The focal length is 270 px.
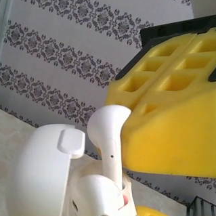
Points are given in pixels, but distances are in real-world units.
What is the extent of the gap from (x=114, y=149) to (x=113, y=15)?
66.7 cm

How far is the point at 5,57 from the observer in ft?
2.683

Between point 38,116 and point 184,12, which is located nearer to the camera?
point 184,12

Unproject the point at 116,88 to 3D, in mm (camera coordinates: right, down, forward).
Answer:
(4, -8, 111)

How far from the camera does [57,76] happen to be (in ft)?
2.566

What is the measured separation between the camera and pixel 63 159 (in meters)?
0.066

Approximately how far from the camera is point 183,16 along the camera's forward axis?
2.132 ft

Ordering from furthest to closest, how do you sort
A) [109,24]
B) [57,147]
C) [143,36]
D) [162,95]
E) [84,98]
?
[84,98] → [109,24] → [143,36] → [162,95] → [57,147]

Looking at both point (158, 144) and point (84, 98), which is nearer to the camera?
point (158, 144)

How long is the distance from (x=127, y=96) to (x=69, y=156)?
0.139 ft

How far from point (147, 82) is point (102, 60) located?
2.096 feet

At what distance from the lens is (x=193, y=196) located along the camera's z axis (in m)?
0.739

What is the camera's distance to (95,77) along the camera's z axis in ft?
2.452

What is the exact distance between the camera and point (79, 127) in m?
0.798

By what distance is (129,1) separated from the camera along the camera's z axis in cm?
67.7

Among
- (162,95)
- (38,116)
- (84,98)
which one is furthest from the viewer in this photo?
(38,116)

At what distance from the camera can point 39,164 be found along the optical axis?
0.207 ft

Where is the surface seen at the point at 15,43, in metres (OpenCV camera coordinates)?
(-0.278, -0.194, 0.797)

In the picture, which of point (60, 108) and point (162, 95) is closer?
point (162, 95)

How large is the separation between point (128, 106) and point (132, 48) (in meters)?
0.625

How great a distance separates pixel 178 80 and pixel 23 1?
770mm

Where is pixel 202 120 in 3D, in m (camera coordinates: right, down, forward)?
(0.029, 0.004, 0.083)

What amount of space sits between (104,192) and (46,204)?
0.015 m
